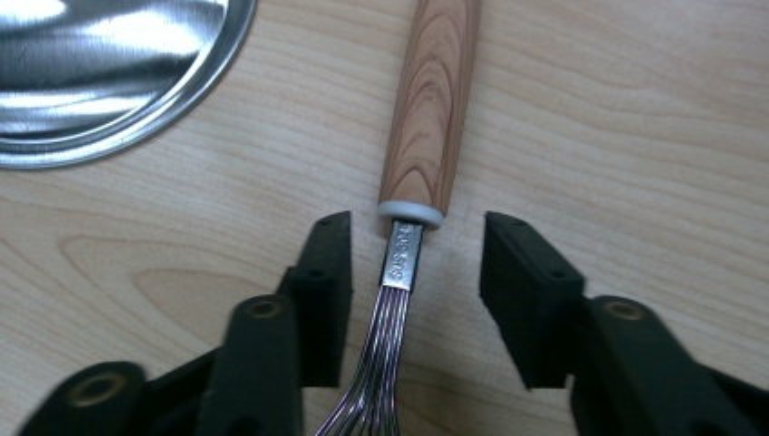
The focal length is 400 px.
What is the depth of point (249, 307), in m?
0.07
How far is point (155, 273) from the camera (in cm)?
12.8
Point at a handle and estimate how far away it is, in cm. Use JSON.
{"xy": [430, 104], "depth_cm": 12.4}
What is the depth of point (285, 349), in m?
0.06
